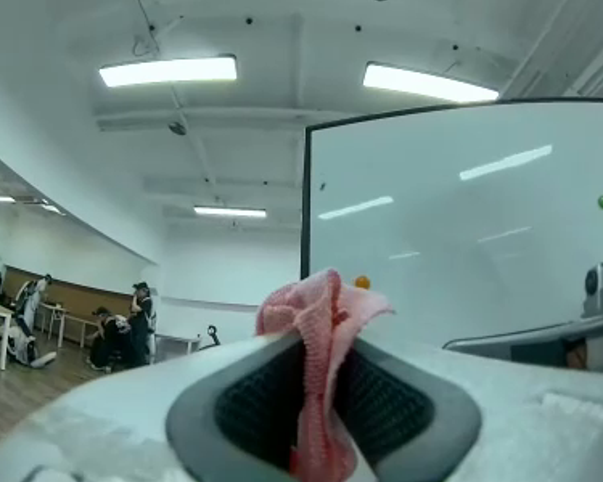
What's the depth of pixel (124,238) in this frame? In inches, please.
143.0 in
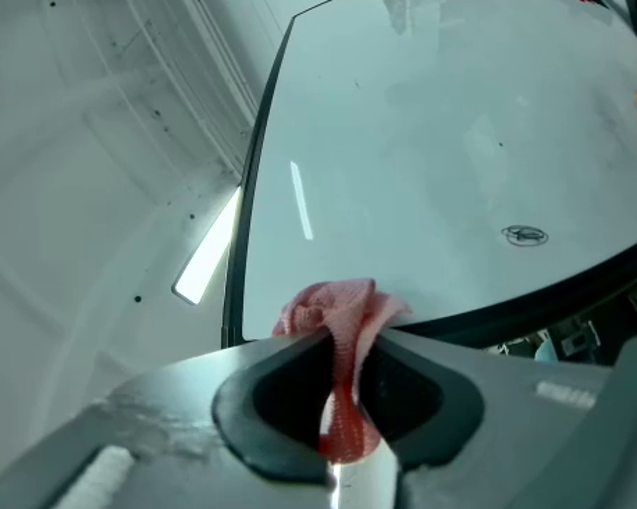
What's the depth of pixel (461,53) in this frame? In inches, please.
5.9 in
